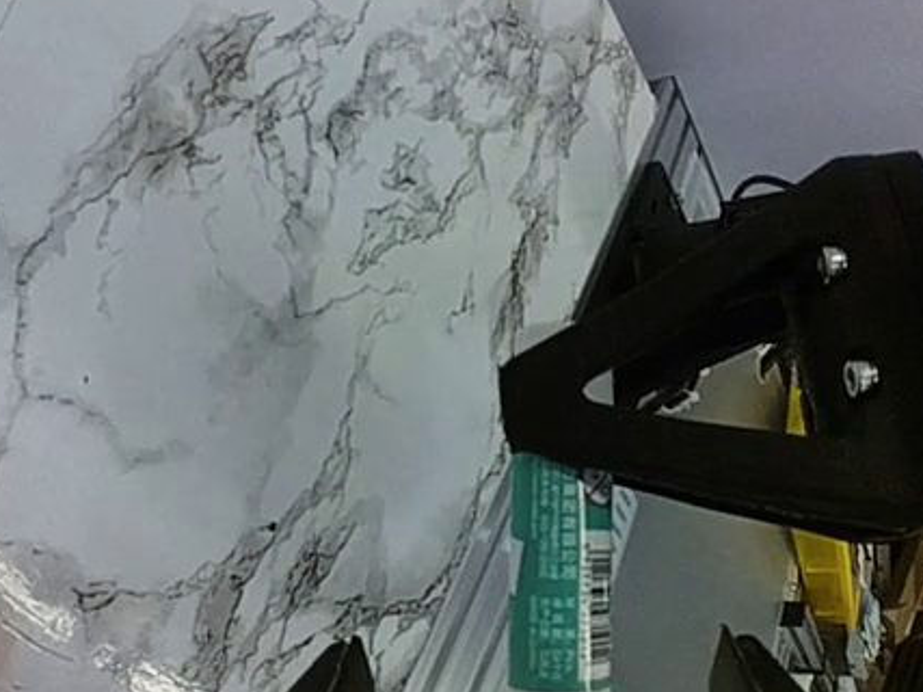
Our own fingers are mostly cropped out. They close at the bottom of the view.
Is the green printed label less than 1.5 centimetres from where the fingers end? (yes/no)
No
